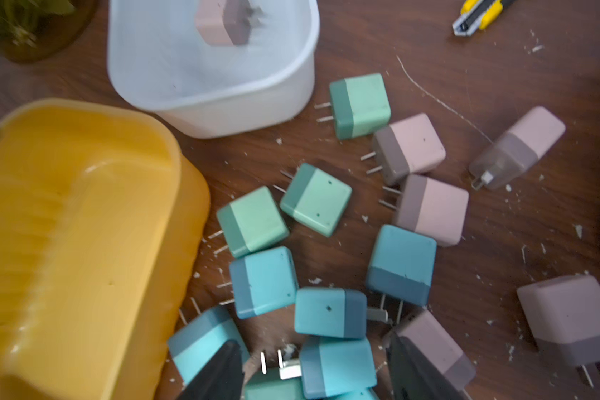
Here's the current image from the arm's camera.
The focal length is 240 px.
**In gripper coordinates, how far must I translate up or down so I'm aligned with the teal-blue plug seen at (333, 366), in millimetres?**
65 down

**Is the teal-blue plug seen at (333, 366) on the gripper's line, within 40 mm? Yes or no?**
no

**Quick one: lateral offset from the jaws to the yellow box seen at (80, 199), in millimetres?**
230 to the left

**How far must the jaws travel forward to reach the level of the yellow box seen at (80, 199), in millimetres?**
159

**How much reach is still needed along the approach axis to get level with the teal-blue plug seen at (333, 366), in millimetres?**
38

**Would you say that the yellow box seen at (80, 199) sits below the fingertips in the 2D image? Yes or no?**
no

